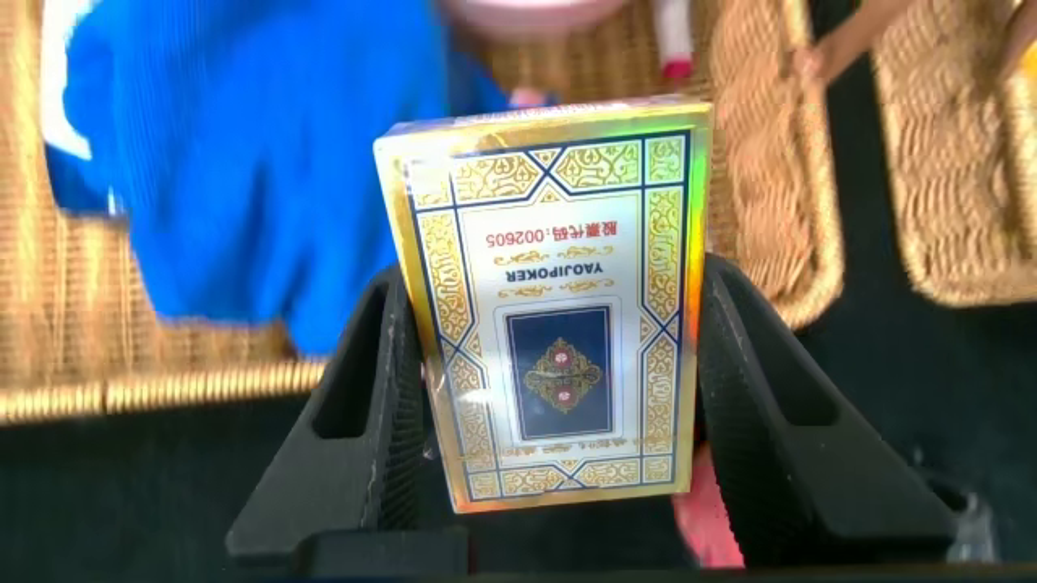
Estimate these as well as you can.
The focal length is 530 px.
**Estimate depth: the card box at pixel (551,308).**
~101mm.

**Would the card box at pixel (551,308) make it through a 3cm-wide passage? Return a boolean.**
False

